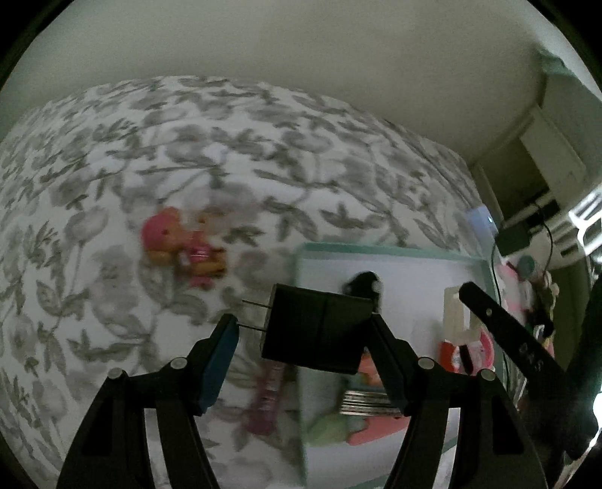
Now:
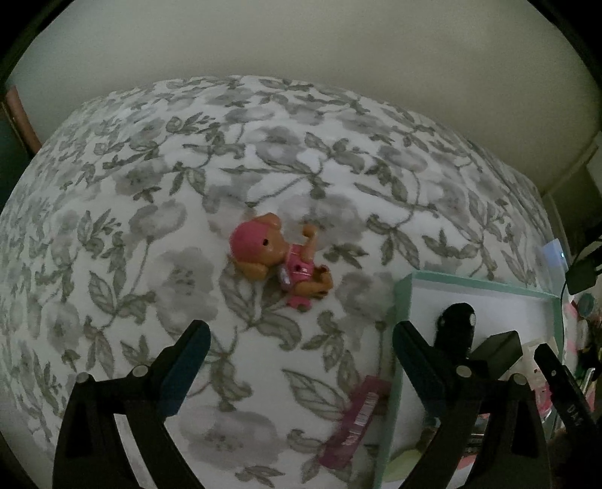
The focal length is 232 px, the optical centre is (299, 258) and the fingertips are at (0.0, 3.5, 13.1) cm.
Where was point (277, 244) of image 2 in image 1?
[177, 233]
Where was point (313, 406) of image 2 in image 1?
[228, 375]
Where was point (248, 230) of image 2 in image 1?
[152, 224]
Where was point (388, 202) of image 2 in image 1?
[285, 184]
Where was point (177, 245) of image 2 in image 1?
[103, 245]
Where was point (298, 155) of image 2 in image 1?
[203, 150]
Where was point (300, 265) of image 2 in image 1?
[197, 248]
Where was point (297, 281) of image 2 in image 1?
[195, 263]
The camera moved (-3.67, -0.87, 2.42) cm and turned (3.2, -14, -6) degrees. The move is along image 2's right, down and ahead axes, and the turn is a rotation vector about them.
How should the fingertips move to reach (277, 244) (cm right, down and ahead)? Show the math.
In image 1: (177, 233)
Lens distortion: too large to triangulate
Estimated depth ≈ 15.8 cm
Right of the camera = (x − centre x) × depth ÷ focal length = (277 − 299) × 15.8 ÷ 232 = -1.5 cm
Down from the camera = (y − centre y) × depth ÷ focal length = (244 − 258) × 15.8 ÷ 232 = -1.0 cm
From the fingertips = (right, down, depth) − fingertips = (-1.5, -1.0, 15.8) − (0.0, 3.5, 13.1) = (-1.5, -4.5, 2.7) cm
Would the fingertips close on that exact spot? no
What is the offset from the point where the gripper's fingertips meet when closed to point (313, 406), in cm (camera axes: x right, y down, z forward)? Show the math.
In image 1: (228, 375)
Lens distortion: too large to triangulate
Estimated depth ≈ 14.3 cm
Right of the camera ≈ 1.0 cm
Down from the camera ≈ 10.7 cm
From the fingertips = (right, down, depth) − fingertips = (1.0, 10.7, 14.3) − (0.0, 3.5, 13.1) = (1.0, 7.2, 1.2) cm
Would the fingertips close on that exact spot? no
